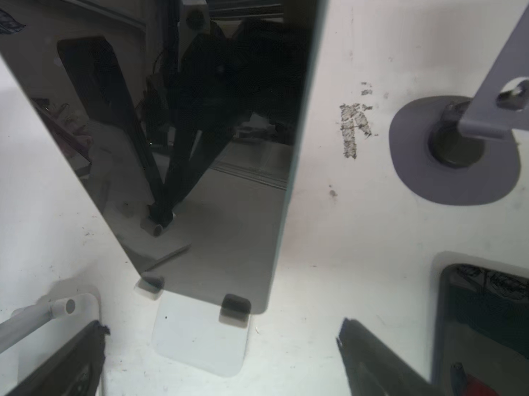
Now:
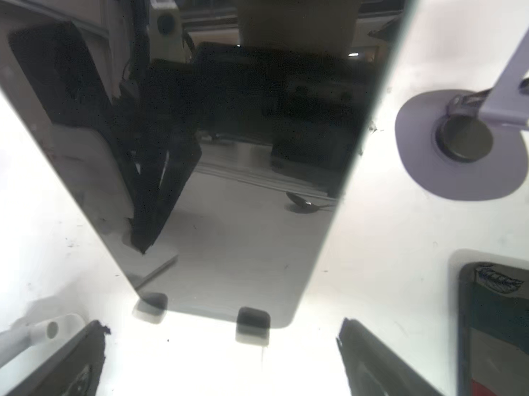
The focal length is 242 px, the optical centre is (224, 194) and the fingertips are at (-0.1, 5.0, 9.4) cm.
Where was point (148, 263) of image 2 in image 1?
[160, 248]
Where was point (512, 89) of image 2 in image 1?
[490, 102]
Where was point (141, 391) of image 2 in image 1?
[143, 362]
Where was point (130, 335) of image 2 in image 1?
[133, 310]
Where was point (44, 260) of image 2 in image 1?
[64, 246]
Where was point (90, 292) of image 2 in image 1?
[102, 276]
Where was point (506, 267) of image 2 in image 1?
[490, 270]
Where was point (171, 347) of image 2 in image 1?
[165, 322]
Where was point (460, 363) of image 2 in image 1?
[435, 355]
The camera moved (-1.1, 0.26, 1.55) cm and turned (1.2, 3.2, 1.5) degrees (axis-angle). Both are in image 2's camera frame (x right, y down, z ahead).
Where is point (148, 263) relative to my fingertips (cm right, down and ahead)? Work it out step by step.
Match in image 1: (160, 248)
Lens distortion: small
Corrected for the turn = (160, 248) rotated by (-1.2, -3.2, -1.5) degrees = (146, 256)
Shift in y = 256 - 263 = -7 px, too small to triangulate
Estimated depth: about 8.8 cm
Right of the camera: about -2.8 cm
Down from the camera: about 2.3 cm
From the fingertips = (right, down, depth) - fingertips = (-2.8, 2.3, 8.8) - (-0.1, 5.0, 9.4) = (-2.7, -2.7, -0.6) cm
Would closing now pinch that exact spot? no
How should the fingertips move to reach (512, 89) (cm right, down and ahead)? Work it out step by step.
Match in image 1: (490, 102)
Lens distortion: small
Corrected for the turn = (490, 102) rotated by (-1.2, -3.2, -1.5) degrees = (458, 106)
Shift in x = 458 - 512 = -54 px
Pixels from centre = 458 - 224 = 234 px
Depth = (focal length * move right - pixels from centre * move ahead) / shift = (242 * (-1.1) - 234 * 1.55) / (-54) = (-266.2 - 362.7) / (-54) = -628.9 / (-54) = 11.6 cm
Right of the camera: about 13.8 cm
Down from the camera: about -4.7 cm
From the fingertips = (right, down, depth) - fingertips = (13.8, -4.7, 11.6) - (-0.1, 5.0, 9.4) = (13.9, -9.7, 2.2) cm
Would closing now pinch that exact spot? no
